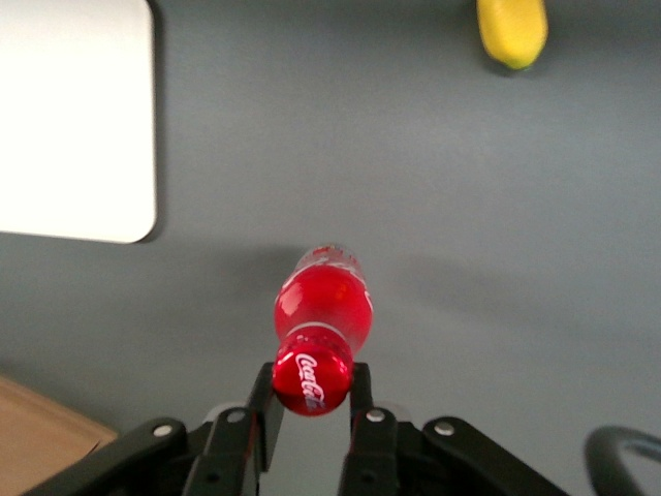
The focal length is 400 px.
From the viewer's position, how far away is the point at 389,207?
0.433 m

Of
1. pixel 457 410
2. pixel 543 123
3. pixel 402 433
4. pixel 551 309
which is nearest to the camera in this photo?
pixel 402 433

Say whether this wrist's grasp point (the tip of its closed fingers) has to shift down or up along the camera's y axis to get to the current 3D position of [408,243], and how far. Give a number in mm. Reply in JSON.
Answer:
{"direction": "up", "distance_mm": 59}

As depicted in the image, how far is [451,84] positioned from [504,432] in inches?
16.14

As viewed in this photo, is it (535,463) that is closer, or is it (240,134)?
(240,134)

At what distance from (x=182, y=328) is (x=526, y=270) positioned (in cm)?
40.2

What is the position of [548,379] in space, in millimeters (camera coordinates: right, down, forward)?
(252, 155, 466)

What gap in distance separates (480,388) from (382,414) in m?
0.418

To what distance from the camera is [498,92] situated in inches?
15.89

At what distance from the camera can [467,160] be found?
0.419m

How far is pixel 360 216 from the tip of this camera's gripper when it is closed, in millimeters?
297

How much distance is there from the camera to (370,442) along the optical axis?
0.318 feet

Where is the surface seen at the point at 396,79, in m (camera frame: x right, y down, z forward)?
(0.062, -0.173, 0.405)

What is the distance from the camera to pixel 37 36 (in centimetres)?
41.2

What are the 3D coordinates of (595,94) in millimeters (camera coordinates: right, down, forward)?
(264, -156, 400)

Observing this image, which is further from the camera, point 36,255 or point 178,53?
point 36,255

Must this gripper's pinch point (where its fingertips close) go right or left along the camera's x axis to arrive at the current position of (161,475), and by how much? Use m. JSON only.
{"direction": "left", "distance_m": 0.033}

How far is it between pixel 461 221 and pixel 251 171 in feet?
0.768

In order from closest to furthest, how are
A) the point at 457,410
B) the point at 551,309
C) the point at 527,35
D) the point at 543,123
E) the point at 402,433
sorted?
the point at 402,433 < the point at 527,35 < the point at 543,123 < the point at 551,309 < the point at 457,410

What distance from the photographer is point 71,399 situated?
501mm

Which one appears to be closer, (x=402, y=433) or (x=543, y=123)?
(x=402, y=433)

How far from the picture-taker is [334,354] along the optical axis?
0.418 feet

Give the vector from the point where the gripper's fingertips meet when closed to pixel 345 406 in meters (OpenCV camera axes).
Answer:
(0.022, 0.139, 0.329)

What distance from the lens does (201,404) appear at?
49.3 centimetres

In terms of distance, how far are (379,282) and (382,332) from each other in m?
0.060

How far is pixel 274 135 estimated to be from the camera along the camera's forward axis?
423 mm

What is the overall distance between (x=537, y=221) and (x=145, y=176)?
0.432 metres
